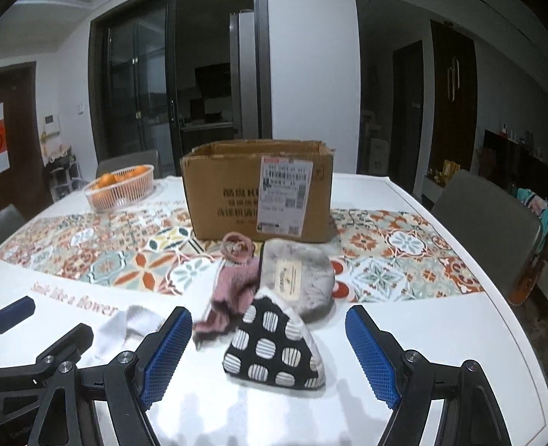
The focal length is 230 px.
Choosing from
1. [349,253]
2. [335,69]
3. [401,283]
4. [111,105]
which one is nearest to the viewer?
[401,283]

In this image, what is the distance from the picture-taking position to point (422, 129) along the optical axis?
223.9cm

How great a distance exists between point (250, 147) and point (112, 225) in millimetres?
387

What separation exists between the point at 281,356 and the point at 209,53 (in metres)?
4.00

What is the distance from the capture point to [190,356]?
20.4cm

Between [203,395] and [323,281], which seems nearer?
[203,395]

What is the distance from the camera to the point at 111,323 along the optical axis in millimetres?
209

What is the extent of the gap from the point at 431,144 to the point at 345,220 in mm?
2414

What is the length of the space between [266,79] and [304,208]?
4.442 feet

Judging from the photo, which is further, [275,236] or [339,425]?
[275,236]

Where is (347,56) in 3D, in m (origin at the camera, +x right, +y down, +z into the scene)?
(0.485, -1.106, 1.210)

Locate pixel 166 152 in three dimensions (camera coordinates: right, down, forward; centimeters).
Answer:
(-87.5, -59.6, 172.6)

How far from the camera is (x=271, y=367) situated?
0.559 feet

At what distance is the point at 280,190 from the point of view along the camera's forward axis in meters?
0.35

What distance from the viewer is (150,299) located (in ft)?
0.91

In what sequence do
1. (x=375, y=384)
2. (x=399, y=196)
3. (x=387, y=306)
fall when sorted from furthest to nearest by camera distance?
(x=399, y=196) → (x=387, y=306) → (x=375, y=384)

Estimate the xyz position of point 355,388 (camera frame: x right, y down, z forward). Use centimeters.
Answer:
(7.8, 15.2, 17.0)

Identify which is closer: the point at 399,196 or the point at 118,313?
the point at 118,313

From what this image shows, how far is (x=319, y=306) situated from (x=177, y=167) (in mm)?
1815

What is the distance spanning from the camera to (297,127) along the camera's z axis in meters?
1.47

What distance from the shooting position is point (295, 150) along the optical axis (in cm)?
45.7

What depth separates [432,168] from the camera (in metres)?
2.16

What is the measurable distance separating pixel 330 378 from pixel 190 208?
1.064 feet
